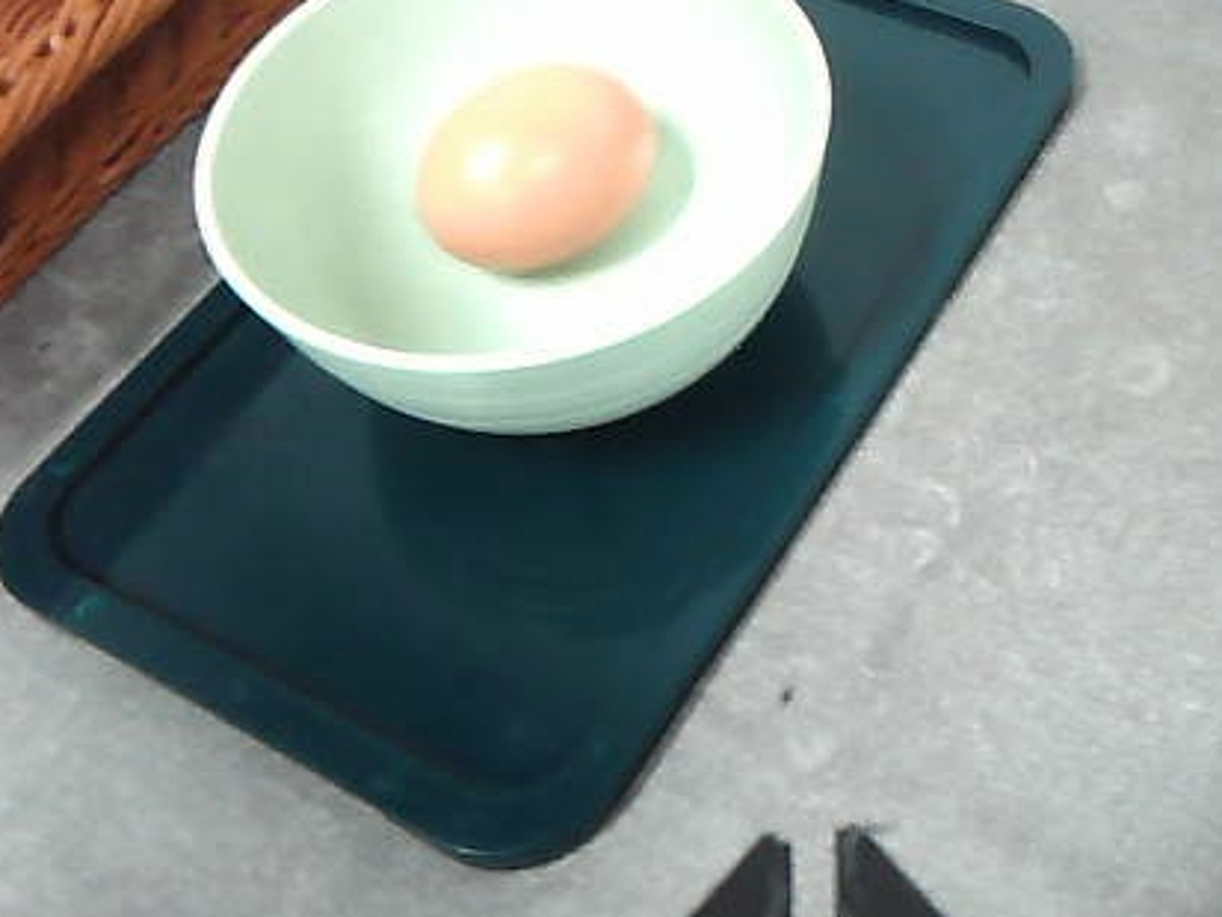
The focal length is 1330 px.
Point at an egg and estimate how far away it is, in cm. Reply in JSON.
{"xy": [534, 167], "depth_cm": 30.1}
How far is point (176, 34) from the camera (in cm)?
33.8
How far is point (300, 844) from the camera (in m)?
0.27
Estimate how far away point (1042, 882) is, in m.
0.26
